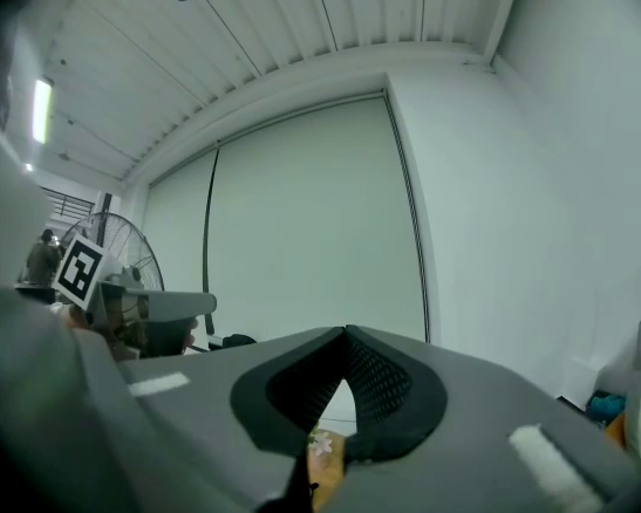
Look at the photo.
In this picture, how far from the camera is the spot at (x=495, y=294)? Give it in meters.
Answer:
About 0.63 meters
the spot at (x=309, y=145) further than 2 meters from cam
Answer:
No
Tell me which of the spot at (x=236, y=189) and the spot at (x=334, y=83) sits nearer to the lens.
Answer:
The spot at (x=334, y=83)
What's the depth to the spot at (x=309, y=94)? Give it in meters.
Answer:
About 1.19 meters
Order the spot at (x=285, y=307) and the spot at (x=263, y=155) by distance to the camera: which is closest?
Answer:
The spot at (x=285, y=307)
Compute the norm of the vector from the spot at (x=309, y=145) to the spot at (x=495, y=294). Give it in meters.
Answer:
About 1.59 meters
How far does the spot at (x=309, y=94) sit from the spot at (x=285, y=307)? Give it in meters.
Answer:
About 1.76 meters
